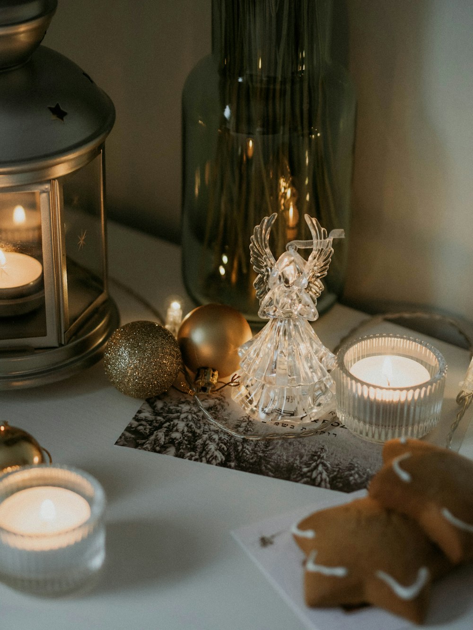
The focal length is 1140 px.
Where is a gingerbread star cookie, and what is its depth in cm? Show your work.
Position in the image: (368, 559)
Edges: (293, 535), (444, 572)
Span in the image = sqrt((444 - 293)**2 + (572 - 535)**2) = 155 px
Physical span ~ 6.1 cm
Distance from the camera = focal length * physical span / span in the image = 1140 * 6.1 / 155 = 44.9 cm
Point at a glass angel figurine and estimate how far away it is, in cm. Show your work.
Position in the image: (287, 330)
Edges: (282, 419), (306, 215)
Span in the image = sqrt((306 - 282)**2 + (419 - 215)**2) = 205 px
Physical span ~ 9.9 cm
Distance from the camera = focal length * physical span / span in the image = 1140 * 9.9 / 205 = 55.1 cm
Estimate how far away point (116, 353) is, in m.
0.562
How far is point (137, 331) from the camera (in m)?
0.564
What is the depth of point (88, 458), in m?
0.533
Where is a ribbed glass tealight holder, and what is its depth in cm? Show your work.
Position in the image: (389, 387)
Edges: (336, 382), (442, 392)
Span in the image = sqrt((442 - 336)**2 + (392 - 382)**2) = 106 px
Physical span ~ 5.1 cm
Distance from the camera = focal length * physical span / span in the image = 1140 * 5.1 / 106 = 54.8 cm
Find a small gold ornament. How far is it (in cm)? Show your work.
Position in the image: (143, 359)
Edges: (134, 321), (151, 397)
Span in the image = sqrt((151 - 134)**2 + (397 - 321)**2) = 78 px
Physical span ~ 3.8 cm
Distance from the camera = focal length * physical span / span in the image = 1140 * 3.8 / 78 = 55.5 cm
